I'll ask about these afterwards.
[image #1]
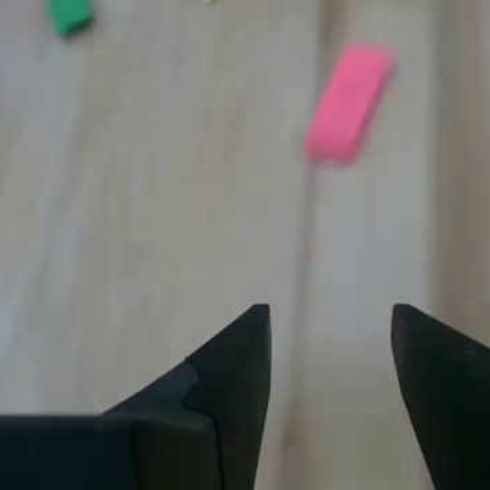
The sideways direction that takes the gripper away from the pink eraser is left.
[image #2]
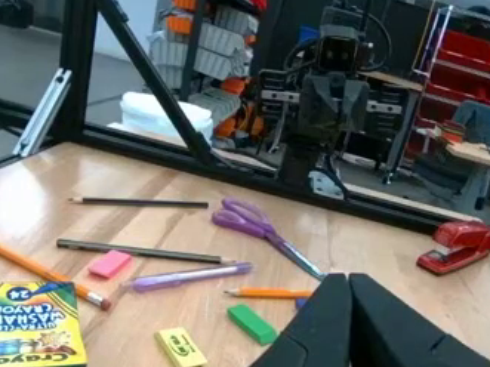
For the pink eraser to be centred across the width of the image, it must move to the right.
